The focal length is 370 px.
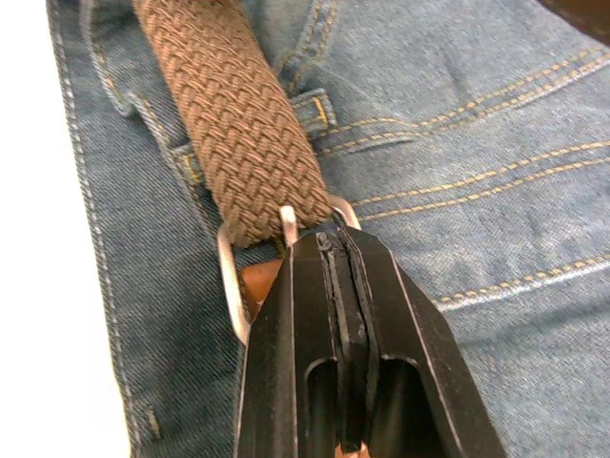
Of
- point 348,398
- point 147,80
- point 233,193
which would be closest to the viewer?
point 348,398

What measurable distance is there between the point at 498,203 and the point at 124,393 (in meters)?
0.128

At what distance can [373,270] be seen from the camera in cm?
7.1

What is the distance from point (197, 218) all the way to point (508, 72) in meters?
0.131

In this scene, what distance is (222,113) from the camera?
0.100m

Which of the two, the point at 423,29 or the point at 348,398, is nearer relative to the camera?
the point at 348,398

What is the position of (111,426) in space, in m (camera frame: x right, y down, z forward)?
(-0.051, 0.053, 0.097)

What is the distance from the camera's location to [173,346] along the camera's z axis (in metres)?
0.104

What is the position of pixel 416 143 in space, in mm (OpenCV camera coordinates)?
(38, -29, 133)

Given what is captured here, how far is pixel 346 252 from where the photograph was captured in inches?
3.12

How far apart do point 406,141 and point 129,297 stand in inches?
4.04

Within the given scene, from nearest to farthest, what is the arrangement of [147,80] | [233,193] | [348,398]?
[348,398], [233,193], [147,80]

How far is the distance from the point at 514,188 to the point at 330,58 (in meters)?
0.082

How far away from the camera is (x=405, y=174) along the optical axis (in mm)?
129

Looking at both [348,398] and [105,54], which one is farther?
[105,54]

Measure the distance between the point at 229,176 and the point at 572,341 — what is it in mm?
116

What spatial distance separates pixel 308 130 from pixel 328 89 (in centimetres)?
2.0

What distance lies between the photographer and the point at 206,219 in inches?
4.42

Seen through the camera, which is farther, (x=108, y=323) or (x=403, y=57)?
(x=403, y=57)

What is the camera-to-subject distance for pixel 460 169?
13.2cm

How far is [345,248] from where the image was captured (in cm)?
8.0

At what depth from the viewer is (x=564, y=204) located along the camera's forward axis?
0.129 m

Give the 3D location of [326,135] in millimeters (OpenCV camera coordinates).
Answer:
(6, -31, 130)
